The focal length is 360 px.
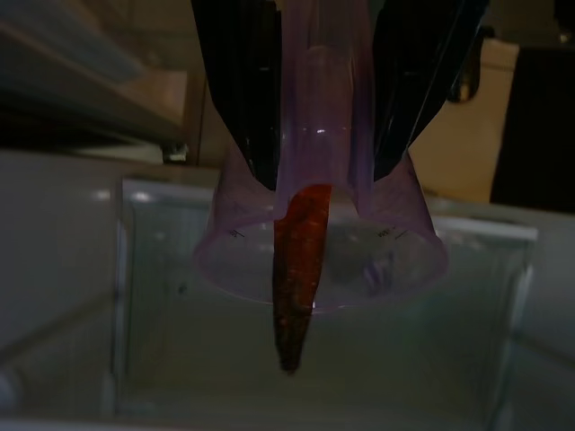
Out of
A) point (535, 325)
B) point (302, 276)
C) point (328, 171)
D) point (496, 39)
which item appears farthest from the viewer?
point (496, 39)

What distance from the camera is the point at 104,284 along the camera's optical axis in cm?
38.0

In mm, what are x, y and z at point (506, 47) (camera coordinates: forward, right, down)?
(666, 411, -330)

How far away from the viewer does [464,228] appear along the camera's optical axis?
404 mm

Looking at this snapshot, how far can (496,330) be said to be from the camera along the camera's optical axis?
42.7 cm

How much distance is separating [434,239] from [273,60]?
0.083 meters

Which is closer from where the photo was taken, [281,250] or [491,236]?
[281,250]

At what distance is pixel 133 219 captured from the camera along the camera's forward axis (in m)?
0.411

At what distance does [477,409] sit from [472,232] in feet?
0.731

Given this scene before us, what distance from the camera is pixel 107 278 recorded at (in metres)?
0.385

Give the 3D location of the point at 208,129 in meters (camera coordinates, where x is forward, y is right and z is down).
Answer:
(0.694, -0.151, -0.180)

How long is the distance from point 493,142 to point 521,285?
0.404m

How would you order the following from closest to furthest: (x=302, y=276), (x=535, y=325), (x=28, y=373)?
1. (x=302, y=276)
2. (x=28, y=373)
3. (x=535, y=325)

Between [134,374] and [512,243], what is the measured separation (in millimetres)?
492

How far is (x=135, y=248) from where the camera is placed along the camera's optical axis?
43.1cm

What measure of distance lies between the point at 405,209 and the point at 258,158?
0.165 feet

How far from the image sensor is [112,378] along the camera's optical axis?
1.371 ft

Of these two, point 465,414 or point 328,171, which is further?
point 465,414

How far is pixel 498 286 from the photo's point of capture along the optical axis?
42.8 cm

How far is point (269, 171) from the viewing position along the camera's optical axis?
91 millimetres

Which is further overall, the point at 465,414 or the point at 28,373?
the point at 465,414

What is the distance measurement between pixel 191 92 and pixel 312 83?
647 mm

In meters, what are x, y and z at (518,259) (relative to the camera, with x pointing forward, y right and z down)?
(0.408, 0.266, 0.041)
